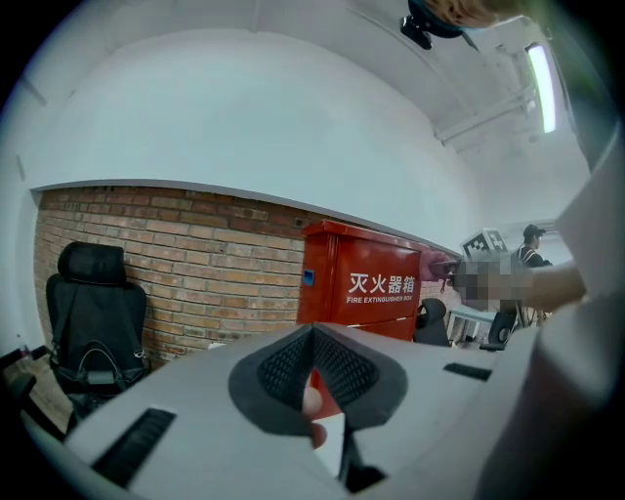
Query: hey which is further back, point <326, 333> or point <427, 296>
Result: point <427, 296>
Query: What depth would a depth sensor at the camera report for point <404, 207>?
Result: roughly 81.9 cm
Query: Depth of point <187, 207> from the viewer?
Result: roughly 54.7 cm
